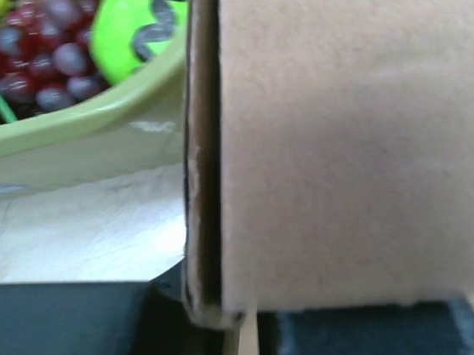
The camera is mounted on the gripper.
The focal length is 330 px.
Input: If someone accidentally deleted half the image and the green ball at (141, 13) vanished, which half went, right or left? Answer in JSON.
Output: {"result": "left"}
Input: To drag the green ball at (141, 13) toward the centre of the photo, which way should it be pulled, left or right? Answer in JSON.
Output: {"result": "right"}
